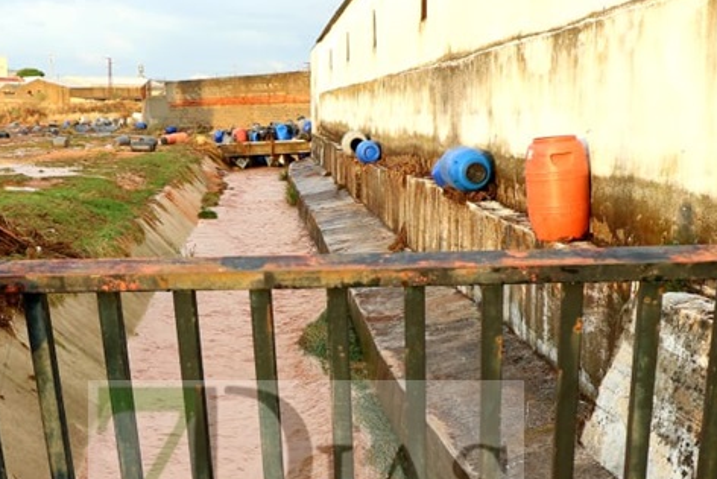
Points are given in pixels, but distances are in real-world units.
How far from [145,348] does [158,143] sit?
102ft

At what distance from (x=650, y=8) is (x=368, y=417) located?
4.24 metres

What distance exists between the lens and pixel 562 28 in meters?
9.44

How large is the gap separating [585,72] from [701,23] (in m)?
2.16

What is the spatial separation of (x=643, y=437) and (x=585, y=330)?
490 cm

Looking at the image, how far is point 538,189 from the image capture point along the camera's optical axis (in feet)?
28.0

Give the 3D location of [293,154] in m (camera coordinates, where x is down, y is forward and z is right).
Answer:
(-3.71, 45.07, -2.95)

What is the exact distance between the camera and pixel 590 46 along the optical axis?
8.54 m

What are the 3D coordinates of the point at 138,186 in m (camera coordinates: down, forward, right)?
(-1.14, 21.65, -4.80)

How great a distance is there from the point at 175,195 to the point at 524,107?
14531mm

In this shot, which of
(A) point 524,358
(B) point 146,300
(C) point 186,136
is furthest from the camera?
(C) point 186,136

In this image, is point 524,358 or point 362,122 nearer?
point 524,358

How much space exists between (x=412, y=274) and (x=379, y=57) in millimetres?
22290

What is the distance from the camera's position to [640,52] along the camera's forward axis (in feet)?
24.5

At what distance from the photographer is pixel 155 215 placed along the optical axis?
19.0 m

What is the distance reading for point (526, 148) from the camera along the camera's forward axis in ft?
33.9

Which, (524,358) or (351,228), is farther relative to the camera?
(351,228)

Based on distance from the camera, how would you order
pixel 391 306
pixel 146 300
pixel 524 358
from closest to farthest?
pixel 524 358, pixel 391 306, pixel 146 300

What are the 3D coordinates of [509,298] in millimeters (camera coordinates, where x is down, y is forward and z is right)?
(545, 8983, 1334)

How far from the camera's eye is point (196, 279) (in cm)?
226

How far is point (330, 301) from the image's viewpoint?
7.58 ft

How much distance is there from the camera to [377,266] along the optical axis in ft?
7.41

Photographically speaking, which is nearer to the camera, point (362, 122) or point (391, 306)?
point (391, 306)
